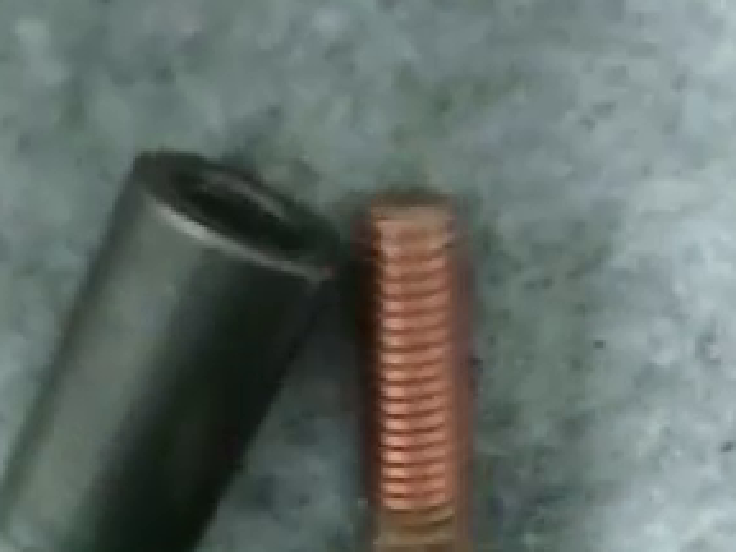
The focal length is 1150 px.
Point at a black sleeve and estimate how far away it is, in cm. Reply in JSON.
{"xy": [157, 412], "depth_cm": 11.1}
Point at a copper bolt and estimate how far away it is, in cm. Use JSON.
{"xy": [412, 361], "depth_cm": 11.3}
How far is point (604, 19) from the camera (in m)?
0.10
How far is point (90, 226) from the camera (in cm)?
11.2
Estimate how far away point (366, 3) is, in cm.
10.2
